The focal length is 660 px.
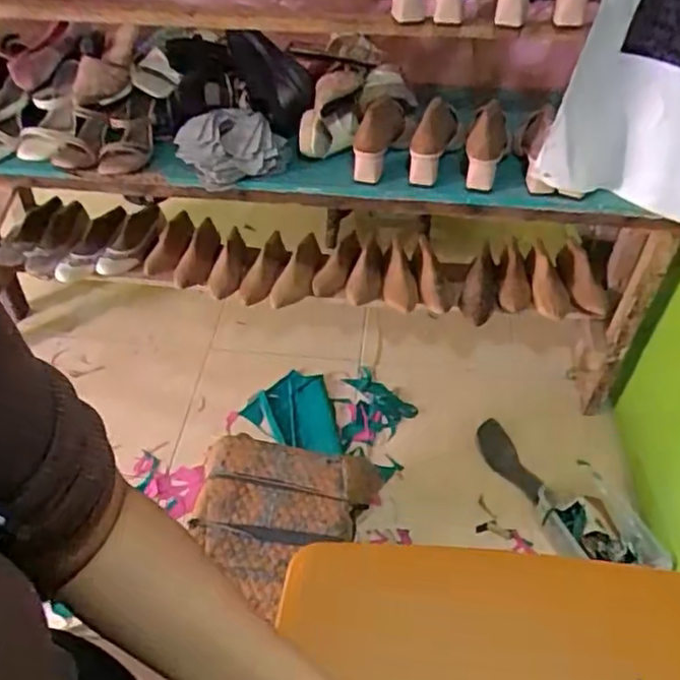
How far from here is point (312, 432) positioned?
1.526 metres

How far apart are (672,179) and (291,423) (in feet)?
3.055

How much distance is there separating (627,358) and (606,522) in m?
0.362

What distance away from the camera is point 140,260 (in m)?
1.532

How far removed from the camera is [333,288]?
1.511 metres

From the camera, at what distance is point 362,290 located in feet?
4.925

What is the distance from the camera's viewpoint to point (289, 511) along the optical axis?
110.5cm

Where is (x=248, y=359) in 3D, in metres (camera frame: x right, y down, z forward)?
(-0.229, 0.048, 1.652)

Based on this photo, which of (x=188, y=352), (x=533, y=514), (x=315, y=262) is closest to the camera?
(x=533, y=514)

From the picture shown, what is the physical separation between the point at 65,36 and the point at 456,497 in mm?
1221

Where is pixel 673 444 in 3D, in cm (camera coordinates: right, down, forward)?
(75.8, 23.8, 150.1)

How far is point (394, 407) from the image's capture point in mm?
1581

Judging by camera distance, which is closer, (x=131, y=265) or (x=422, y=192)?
(x=422, y=192)

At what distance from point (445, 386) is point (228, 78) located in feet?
2.799

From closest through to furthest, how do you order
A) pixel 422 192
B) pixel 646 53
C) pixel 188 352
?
1. pixel 646 53
2. pixel 422 192
3. pixel 188 352

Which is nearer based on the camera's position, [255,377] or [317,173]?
[317,173]

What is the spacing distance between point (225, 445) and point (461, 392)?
64.5 cm

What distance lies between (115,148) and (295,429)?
71.1cm

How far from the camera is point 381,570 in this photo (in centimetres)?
60.2

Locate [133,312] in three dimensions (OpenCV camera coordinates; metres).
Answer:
(-0.549, -0.073, 1.756)

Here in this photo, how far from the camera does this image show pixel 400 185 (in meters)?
1.189

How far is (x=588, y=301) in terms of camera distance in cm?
152.4
